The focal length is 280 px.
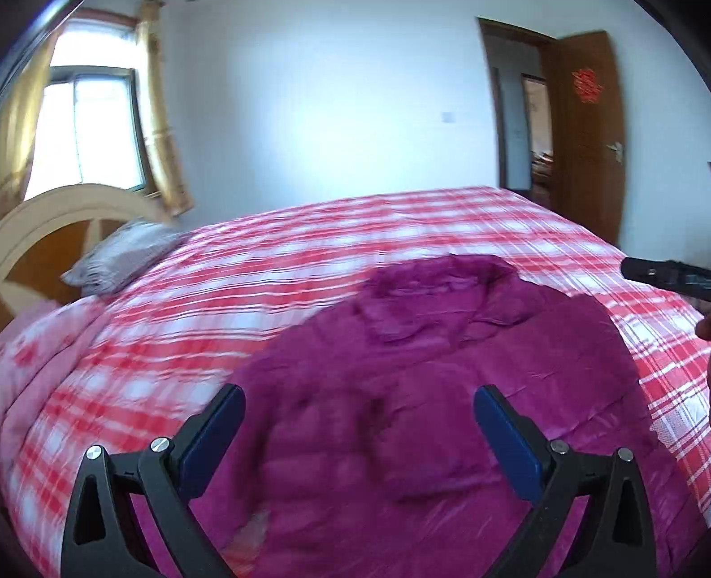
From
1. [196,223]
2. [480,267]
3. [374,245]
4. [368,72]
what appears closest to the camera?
[480,267]

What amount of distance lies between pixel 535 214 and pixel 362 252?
600 mm

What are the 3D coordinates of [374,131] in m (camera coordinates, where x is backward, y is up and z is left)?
(-1.787, 1.153, -0.131)

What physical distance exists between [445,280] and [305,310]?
0.222 m

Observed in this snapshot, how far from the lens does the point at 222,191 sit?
1.938 meters

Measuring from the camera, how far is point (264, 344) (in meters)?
0.372

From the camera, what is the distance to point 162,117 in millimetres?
1103

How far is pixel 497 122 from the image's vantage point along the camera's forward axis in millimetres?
1746

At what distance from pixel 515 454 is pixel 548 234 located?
28.36 inches

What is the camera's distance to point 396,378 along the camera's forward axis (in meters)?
0.259

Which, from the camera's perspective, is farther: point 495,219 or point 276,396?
point 495,219

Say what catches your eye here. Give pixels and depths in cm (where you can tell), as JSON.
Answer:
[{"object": "curved headboard", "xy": [50, 221]}, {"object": "striped pillow", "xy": [122, 262], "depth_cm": 72.3}, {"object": "brown door", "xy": [588, 131]}, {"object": "bed cover", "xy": [310, 275], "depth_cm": 54.3}, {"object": "magenta padded jacket", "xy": [445, 379], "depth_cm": 24.7}]

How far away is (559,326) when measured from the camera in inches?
10.23

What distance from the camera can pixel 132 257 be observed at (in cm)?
77.5

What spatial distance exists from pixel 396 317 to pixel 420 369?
0.261 feet

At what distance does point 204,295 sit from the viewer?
539mm

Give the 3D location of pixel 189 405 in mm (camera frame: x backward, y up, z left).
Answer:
(-275, -141, 207)

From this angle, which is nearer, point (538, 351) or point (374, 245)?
point (538, 351)
